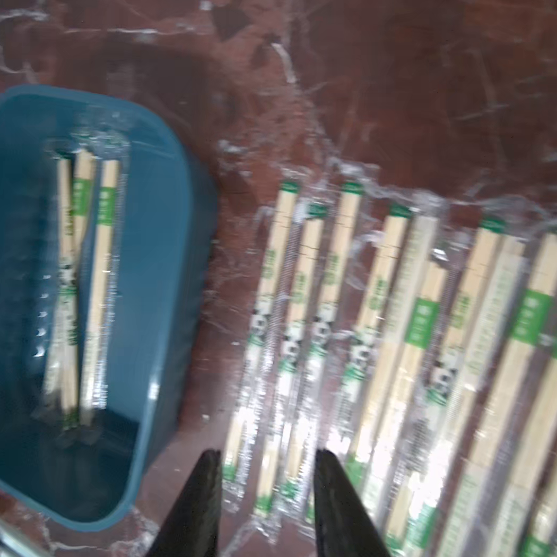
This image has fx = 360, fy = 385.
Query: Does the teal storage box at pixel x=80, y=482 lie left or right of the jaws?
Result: left
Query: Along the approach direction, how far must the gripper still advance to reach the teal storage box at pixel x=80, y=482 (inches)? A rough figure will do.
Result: 4 in
